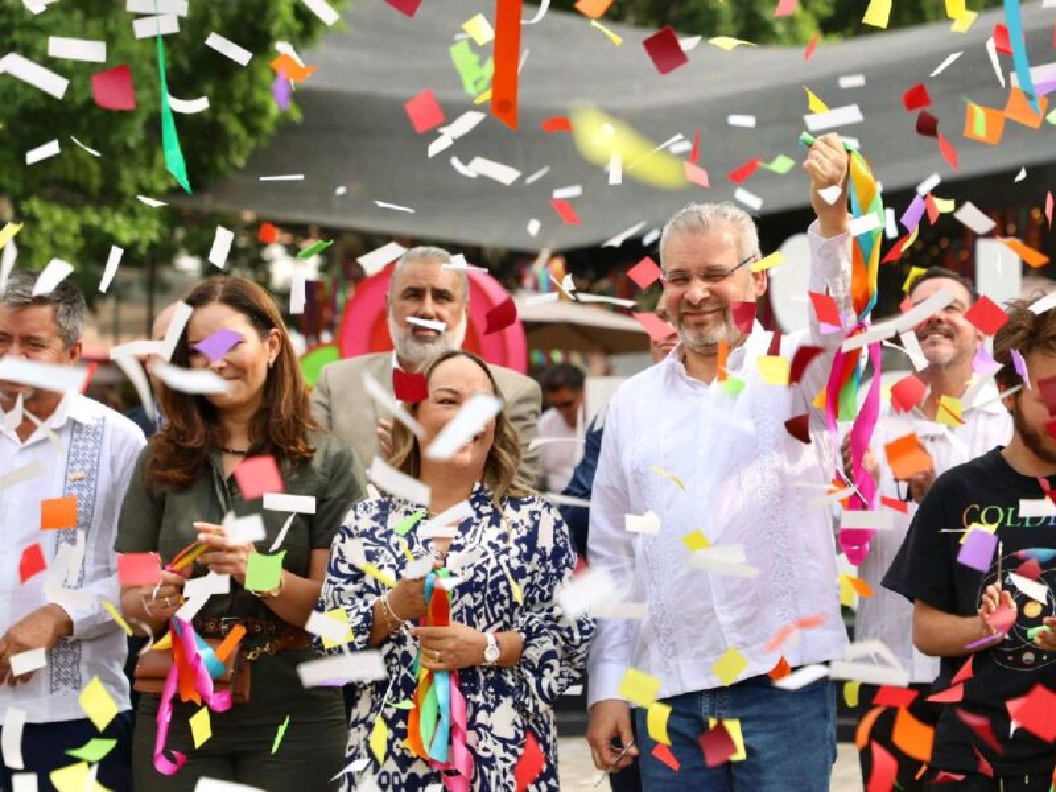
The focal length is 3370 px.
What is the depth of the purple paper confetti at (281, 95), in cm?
899.1
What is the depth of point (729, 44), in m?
8.06
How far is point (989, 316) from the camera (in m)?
8.20
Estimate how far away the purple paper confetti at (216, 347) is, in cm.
799.0
